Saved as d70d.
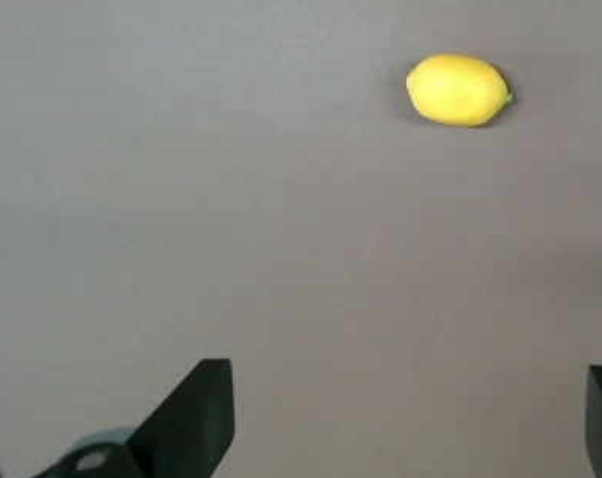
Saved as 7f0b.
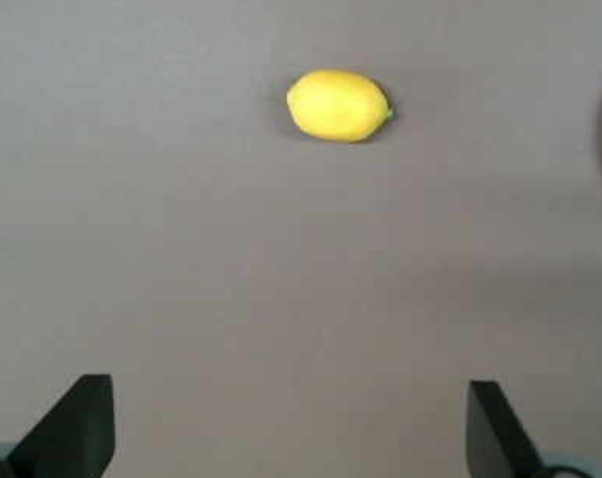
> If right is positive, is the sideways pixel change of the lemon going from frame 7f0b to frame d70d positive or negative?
positive
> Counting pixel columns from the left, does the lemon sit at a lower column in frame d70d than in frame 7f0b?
no
